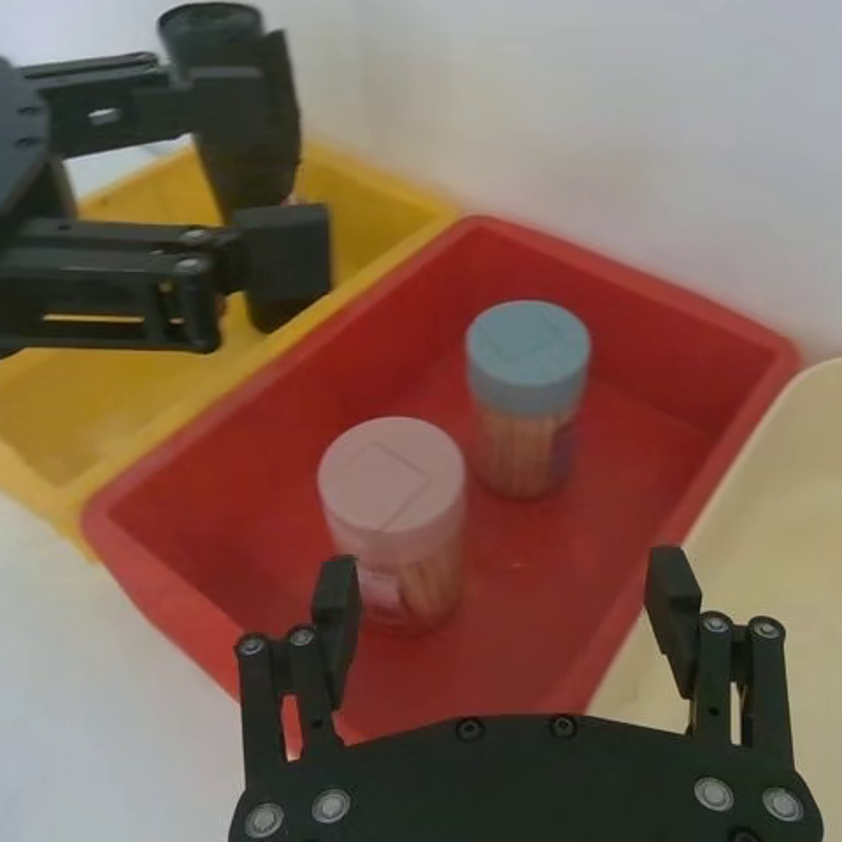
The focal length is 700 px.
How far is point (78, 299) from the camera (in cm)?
12.4
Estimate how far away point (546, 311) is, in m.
0.289
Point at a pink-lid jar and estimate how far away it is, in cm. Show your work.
Location: (393, 472)
Endpoints: (327, 524), (462, 524)
Apparent span = 462 - 327 = 135 px
Real span ~ 4.6 cm
Distance = focal length * real span / apparent span = 700 * 4.6 / 135 = 23.9 cm
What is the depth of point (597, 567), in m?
0.304
